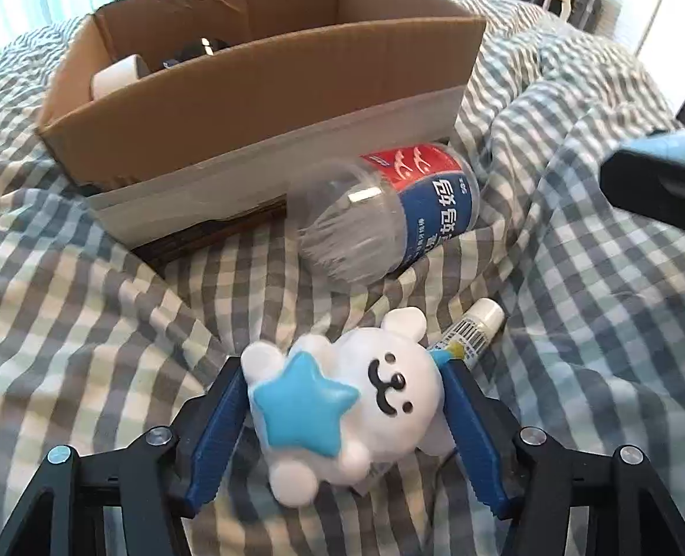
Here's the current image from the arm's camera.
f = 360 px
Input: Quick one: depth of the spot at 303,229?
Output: 162 mm from the camera.
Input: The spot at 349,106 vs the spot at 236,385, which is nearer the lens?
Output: I'd say the spot at 236,385.
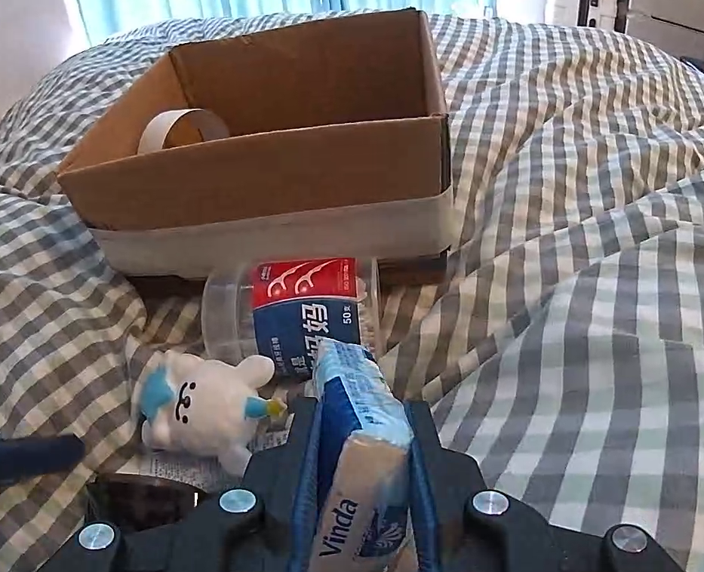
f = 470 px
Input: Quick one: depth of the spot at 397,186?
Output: 217 mm from the camera.
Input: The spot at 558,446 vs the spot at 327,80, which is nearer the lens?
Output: I'd say the spot at 558,446.
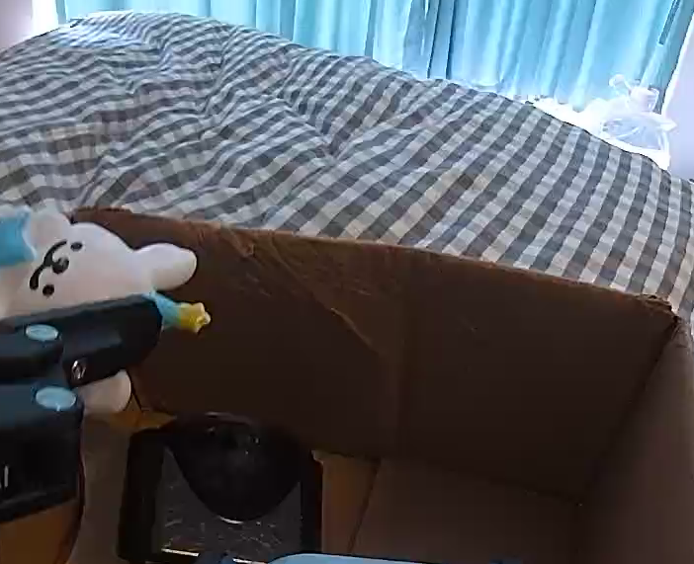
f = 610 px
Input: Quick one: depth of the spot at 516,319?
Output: 182 mm from the camera.
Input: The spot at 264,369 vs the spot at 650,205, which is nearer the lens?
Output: I'd say the spot at 264,369.
